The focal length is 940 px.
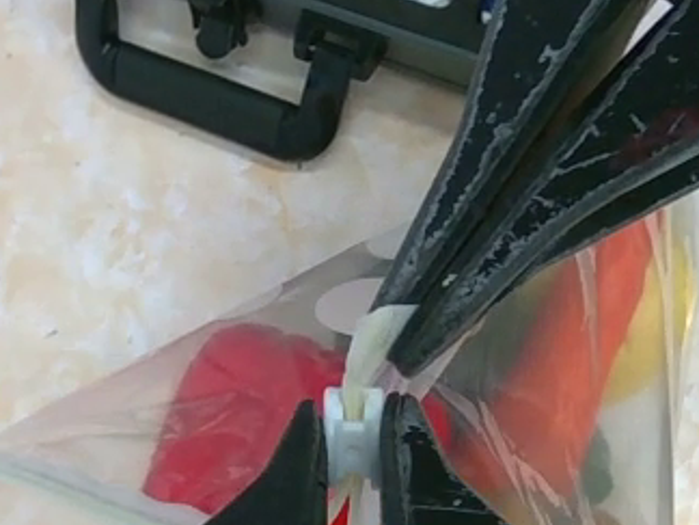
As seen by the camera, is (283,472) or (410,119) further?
(410,119)

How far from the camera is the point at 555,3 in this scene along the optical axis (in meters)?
0.113

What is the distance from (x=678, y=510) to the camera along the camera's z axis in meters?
0.380

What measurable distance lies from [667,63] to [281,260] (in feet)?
1.085

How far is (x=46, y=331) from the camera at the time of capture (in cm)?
44.5

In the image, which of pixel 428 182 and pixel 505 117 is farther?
pixel 428 182

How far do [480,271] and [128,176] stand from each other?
34.6 cm

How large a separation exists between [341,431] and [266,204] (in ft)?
1.027

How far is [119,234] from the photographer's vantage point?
448mm

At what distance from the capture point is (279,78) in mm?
439

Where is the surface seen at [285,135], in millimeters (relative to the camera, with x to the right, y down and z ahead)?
(-29, -57, 423)

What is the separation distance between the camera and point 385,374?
14.1cm

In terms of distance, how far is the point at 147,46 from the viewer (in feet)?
1.499

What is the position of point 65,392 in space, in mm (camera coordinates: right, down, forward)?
(-133, 61, 437)

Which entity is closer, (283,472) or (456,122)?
(283,472)

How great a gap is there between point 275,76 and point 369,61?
2.32 inches

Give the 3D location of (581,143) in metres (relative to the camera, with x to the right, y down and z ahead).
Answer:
(0.029, -0.015, 0.118)

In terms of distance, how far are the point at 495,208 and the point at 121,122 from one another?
360mm

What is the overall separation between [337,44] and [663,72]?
305mm

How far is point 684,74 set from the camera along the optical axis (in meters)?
0.108

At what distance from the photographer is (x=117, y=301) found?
441mm
